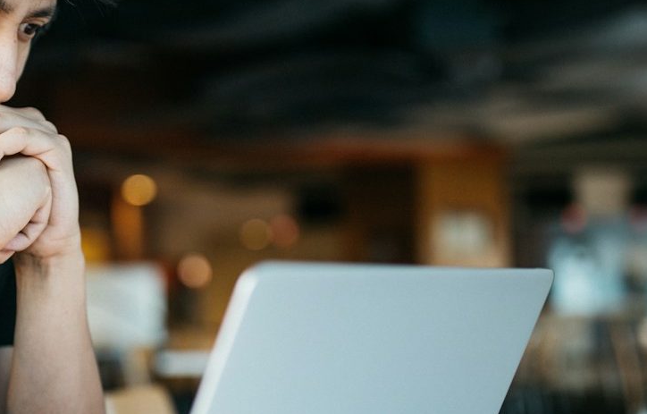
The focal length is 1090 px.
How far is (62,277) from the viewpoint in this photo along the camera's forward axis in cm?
121

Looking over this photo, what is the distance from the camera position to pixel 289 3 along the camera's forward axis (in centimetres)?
744

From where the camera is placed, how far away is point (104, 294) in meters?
10.2

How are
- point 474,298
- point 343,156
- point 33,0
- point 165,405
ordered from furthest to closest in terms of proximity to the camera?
point 343,156
point 165,405
point 33,0
point 474,298

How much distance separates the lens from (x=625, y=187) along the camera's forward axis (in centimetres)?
1772

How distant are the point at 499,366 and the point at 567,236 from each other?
17.5 m

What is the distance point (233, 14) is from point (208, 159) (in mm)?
6046

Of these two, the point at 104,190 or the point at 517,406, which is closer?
the point at 517,406

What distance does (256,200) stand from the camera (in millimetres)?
19918

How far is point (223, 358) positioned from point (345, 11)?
298 inches

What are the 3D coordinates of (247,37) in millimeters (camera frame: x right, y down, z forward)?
(-591, -1317, 8500)

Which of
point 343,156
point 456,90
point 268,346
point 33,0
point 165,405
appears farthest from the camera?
point 343,156

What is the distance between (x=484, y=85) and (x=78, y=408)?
913 centimetres

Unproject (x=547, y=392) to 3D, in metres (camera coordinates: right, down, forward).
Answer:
(1.92, 1.61, 9.77)

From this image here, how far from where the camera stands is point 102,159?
1292 cm

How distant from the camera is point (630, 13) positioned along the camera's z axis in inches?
308

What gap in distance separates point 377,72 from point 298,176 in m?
8.96

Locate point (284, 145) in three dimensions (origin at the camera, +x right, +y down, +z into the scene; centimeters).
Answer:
(-48, -74, 1317)

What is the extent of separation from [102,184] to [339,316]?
1472cm

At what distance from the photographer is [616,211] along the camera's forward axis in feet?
58.7

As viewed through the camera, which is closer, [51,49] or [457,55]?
[51,49]

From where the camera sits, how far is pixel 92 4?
1.41m
